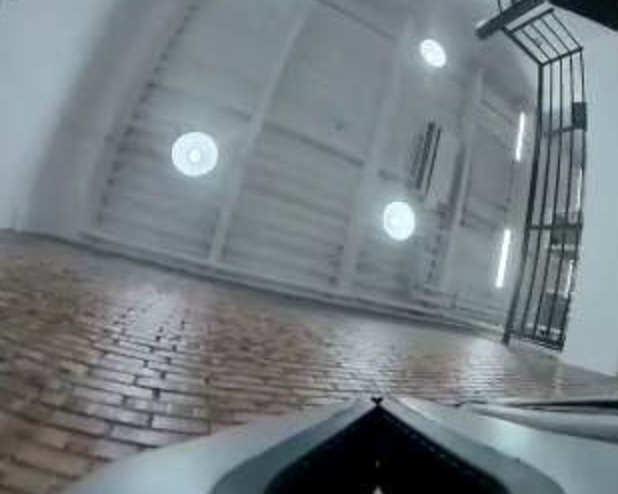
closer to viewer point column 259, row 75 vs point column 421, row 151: Point column 259, row 75.
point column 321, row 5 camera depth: 4.36 meters.
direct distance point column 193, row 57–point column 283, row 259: 3.13 meters.
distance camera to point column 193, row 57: 3.89 meters.
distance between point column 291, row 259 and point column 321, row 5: 4.23 meters.
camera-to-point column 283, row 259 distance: 4.29 meters.
